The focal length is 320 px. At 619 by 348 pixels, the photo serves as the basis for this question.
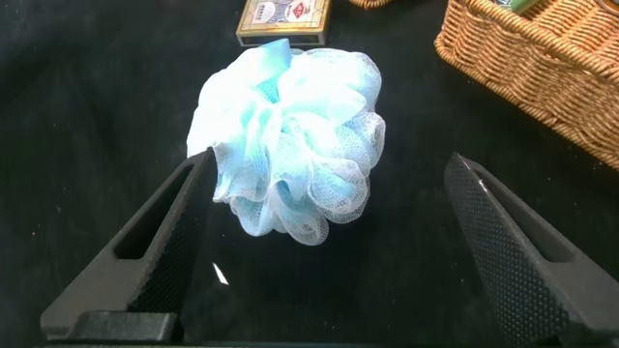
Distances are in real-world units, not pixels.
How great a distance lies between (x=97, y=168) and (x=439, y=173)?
32.6cm

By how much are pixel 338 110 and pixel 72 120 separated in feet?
1.086

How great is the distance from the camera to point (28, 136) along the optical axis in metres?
0.354

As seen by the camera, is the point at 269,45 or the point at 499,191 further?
the point at 269,45

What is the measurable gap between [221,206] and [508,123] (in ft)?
0.825

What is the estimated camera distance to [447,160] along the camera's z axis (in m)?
0.253

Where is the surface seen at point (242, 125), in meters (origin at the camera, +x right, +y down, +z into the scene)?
(-0.036, -0.029, 0.173)

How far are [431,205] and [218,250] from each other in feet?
0.572

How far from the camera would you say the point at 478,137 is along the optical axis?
25.6 centimetres

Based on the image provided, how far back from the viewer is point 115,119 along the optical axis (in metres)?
0.341

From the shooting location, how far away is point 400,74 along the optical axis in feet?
0.971

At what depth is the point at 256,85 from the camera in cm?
19.8

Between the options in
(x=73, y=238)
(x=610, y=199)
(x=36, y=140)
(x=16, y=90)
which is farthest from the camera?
(x=16, y=90)

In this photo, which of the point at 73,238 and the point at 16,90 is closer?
the point at 73,238

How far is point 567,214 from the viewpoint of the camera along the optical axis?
22.1cm

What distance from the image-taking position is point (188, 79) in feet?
1.133

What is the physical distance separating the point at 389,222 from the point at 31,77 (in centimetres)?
47.1

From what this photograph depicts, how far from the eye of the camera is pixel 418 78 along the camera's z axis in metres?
0.291

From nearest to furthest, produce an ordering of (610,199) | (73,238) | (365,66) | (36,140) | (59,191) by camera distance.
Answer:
(365,66), (610,199), (73,238), (59,191), (36,140)

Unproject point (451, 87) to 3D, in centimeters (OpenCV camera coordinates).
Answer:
(12.9, -8.1, 28.0)

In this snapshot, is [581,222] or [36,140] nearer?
[581,222]

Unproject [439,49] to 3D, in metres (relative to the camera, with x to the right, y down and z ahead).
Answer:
(0.124, -0.120, 0.294)

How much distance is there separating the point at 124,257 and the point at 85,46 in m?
0.447
